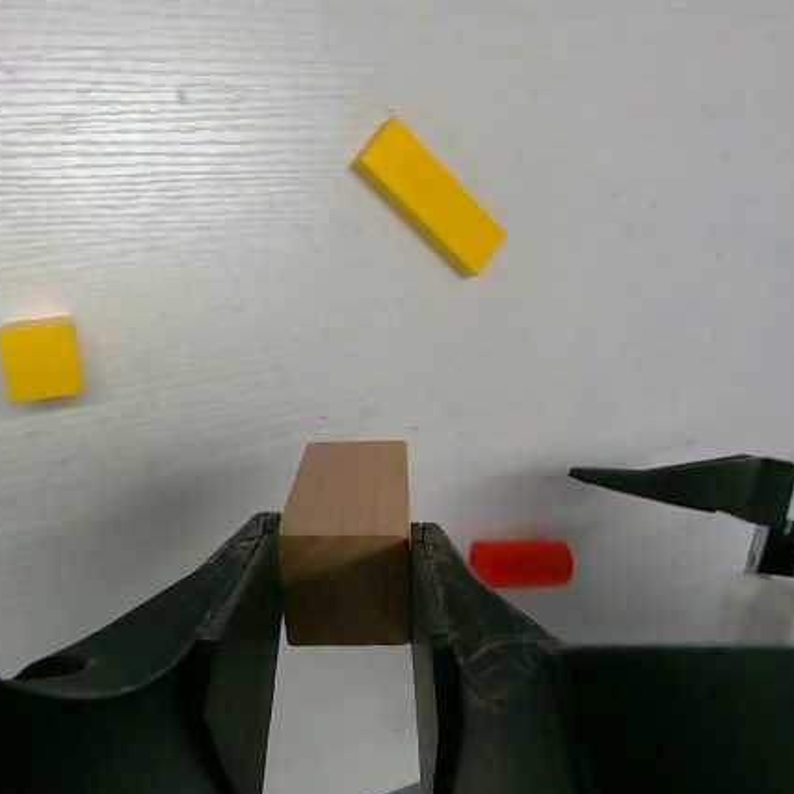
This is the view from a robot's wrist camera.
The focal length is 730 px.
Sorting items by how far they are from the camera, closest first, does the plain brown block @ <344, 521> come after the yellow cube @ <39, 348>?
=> no
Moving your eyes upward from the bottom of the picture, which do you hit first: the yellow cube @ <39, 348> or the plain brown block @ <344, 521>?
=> the plain brown block
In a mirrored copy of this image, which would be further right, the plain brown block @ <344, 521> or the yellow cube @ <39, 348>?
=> the yellow cube
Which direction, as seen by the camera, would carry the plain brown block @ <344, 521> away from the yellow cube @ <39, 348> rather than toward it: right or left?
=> right
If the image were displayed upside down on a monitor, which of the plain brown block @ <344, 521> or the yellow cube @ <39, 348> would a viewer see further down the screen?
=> the yellow cube
